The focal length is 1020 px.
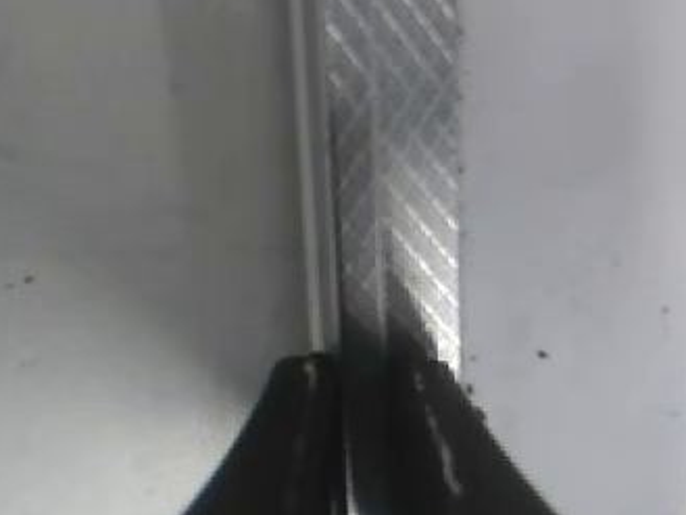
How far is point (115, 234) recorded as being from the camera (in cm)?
11.4

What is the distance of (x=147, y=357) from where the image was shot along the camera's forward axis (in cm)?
12.1

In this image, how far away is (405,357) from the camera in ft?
0.390

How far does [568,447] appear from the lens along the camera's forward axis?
138 mm

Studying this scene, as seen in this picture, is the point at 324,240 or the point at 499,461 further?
the point at 324,240

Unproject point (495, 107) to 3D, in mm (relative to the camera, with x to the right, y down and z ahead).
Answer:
(18, -17, 118)

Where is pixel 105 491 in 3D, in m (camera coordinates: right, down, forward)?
(-0.028, 0.028, 0.125)

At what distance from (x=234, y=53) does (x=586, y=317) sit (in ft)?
0.185

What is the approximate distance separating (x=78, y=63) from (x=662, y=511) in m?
0.099

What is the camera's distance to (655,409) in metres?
0.140

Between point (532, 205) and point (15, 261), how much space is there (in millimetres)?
60

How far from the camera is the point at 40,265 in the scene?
114 mm

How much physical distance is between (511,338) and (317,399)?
0.034 meters

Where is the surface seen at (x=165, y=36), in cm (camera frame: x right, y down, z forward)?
(-1.9, -2.4, 10.8)

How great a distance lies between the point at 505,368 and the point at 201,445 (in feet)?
0.128

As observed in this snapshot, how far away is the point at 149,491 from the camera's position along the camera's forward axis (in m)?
0.127

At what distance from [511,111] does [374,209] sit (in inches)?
0.83

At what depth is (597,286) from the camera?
0.131m

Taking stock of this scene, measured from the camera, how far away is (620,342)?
0.135 m

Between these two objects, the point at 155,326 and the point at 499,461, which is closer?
the point at 499,461

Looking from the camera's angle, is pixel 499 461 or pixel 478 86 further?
pixel 478 86
